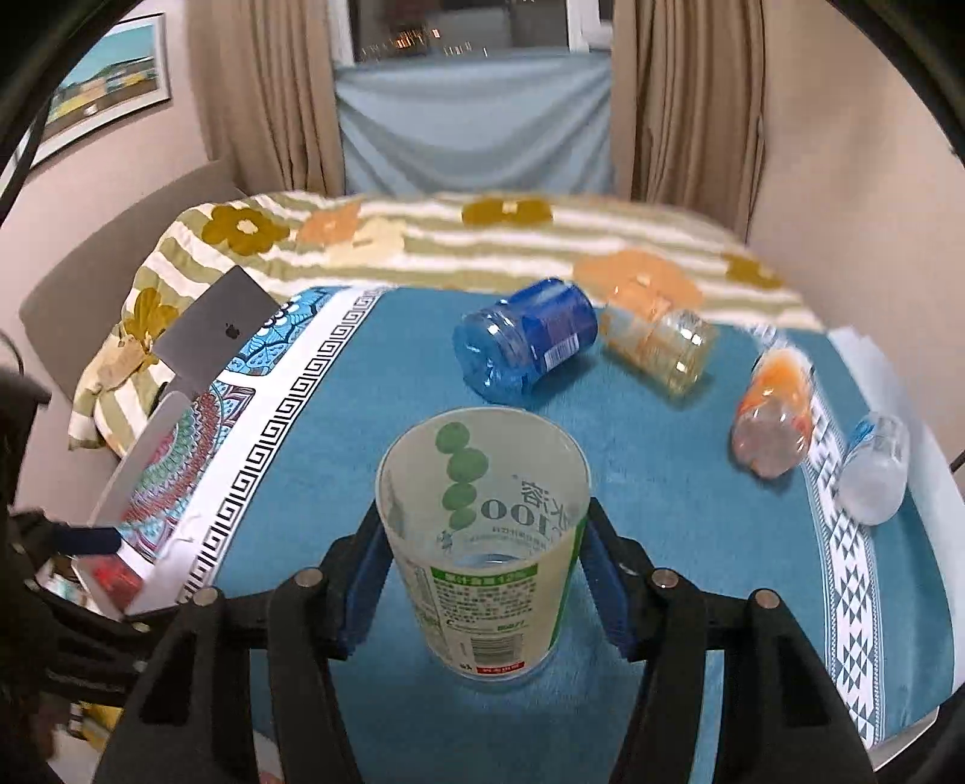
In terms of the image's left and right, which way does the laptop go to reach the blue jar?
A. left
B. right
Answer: B. right
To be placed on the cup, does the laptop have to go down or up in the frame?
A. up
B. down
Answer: B. down
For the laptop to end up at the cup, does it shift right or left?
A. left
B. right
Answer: B. right
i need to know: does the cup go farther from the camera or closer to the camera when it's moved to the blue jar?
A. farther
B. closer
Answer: A. farther
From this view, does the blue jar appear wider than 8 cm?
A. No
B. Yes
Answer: A. No
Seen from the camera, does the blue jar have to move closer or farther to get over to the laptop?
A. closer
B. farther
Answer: B. farther
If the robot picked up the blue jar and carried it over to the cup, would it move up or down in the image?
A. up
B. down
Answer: B. down
